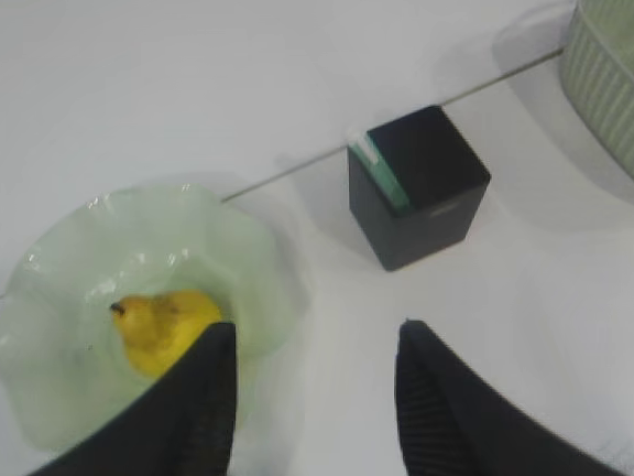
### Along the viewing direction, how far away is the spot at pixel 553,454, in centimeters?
Approximately 7.3cm

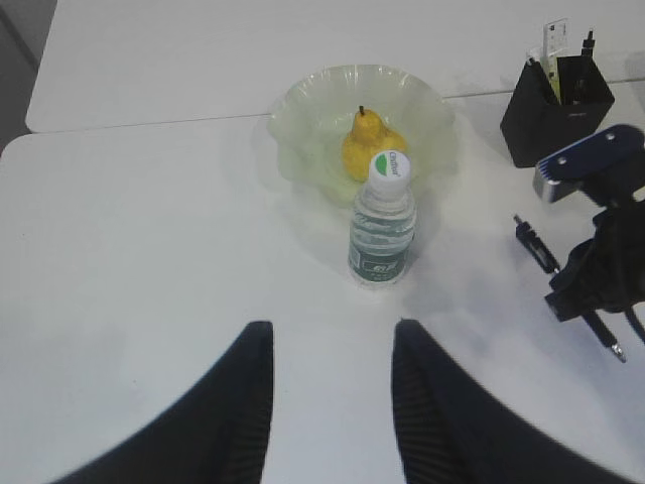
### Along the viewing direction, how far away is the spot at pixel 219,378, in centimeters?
Approximately 9.0cm

